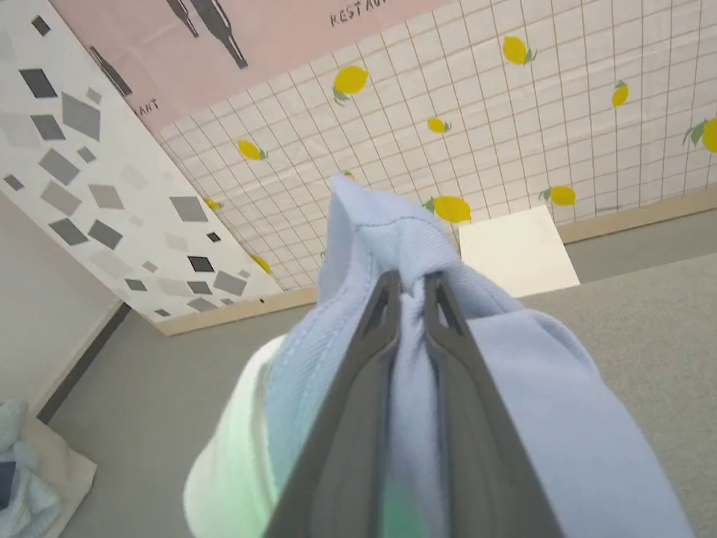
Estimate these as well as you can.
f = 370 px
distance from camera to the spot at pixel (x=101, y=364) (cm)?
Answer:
151.0 cm
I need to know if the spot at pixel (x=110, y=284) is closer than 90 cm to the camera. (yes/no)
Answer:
no
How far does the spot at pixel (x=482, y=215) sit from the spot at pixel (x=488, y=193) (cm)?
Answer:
6.2 cm
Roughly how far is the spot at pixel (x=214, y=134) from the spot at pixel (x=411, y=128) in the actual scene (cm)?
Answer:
43.4 cm
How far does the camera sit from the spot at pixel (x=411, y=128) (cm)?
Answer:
75.3 cm
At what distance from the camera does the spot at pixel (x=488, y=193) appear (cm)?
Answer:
83.2 cm
